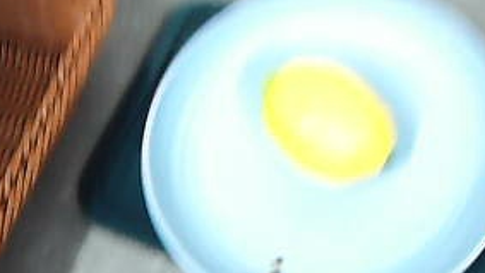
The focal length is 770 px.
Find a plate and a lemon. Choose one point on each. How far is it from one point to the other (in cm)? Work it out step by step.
Plate: pixel (371, 248), depth ≈ 40.2 cm
Lemon: pixel (324, 115), depth ≈ 37.9 cm
Offset across the image ≈ 7.3 cm
Depth offset = 40.2 - 37.9 = 2.3 cm
Straight-line distance = sqrt(offset across the image^2 + depth offset^2) = sqrt(7.3^2 + 2.3^2) = 7.7 cm
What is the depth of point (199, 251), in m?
0.40
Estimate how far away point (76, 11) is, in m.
0.45
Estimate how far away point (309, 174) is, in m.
0.42
